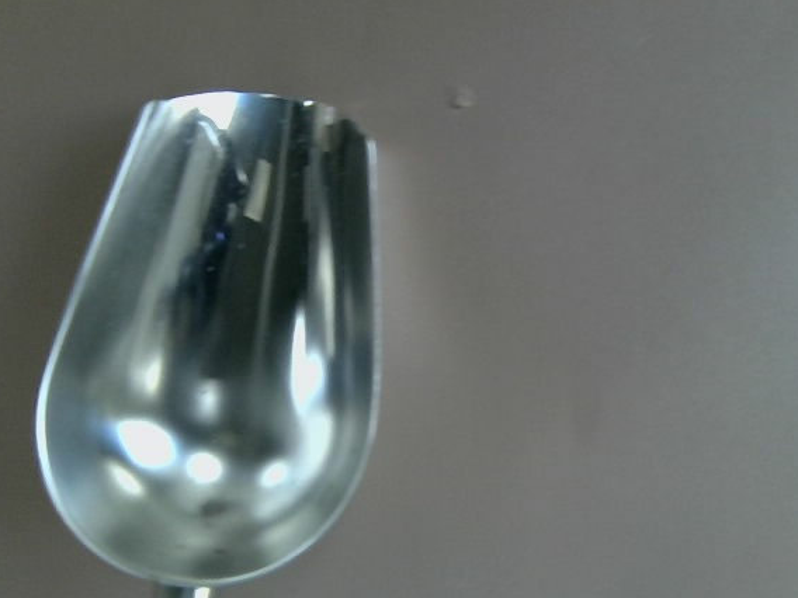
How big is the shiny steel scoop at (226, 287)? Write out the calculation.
Physical size ~ 15.0 cm
Opposite edges: (177, 586), (259, 95)
Size in pixels = sqrt((259 - 177)**2 + (586 - 95)**2) = 498 px
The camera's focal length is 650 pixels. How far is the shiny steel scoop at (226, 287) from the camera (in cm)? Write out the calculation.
Distance from the camera = focal length * physical size / size in pixels = 650 * 15.0 / 498 = 19.6 cm
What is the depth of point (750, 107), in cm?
20.7
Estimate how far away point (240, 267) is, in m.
0.20
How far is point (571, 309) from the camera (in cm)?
22.1
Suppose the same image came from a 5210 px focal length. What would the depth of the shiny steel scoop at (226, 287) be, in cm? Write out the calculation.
Distance from the camera = focal length * physical size / size in pixels = 5210 * 15.0 / 498 = 156.9 cm
